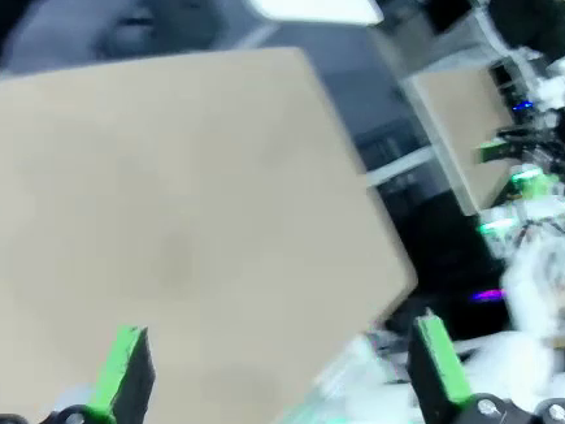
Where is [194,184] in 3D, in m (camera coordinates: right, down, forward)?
(-0.133, -0.042, 0.702)

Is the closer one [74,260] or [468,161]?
[74,260]

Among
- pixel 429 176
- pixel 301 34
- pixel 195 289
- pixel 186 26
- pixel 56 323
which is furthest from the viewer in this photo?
pixel 429 176

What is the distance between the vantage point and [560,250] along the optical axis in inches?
101.42

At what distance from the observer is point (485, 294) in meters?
2.083

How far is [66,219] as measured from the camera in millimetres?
540

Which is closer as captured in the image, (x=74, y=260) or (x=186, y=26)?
(x=74, y=260)

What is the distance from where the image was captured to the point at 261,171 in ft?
2.673

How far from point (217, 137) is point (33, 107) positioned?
30.9 centimetres

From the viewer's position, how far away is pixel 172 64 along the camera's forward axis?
749 millimetres

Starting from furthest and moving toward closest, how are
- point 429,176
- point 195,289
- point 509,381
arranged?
point 429,176 > point 509,381 > point 195,289

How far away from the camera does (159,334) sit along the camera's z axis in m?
0.579

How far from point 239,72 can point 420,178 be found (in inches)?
91.36

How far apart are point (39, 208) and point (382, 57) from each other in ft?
11.074

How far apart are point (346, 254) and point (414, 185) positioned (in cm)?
210.4

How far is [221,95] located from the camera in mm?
805

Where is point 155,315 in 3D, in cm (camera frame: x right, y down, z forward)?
(-16.4, 13.4, 58.4)

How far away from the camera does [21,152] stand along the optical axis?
1.702 feet

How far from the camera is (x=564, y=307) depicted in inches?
90.40

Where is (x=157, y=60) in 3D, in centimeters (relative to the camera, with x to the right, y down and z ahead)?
(-20.5, -24.8, 72.8)

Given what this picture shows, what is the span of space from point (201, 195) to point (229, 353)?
23.7cm

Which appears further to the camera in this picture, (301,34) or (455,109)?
(301,34)

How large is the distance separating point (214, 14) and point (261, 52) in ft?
2.628
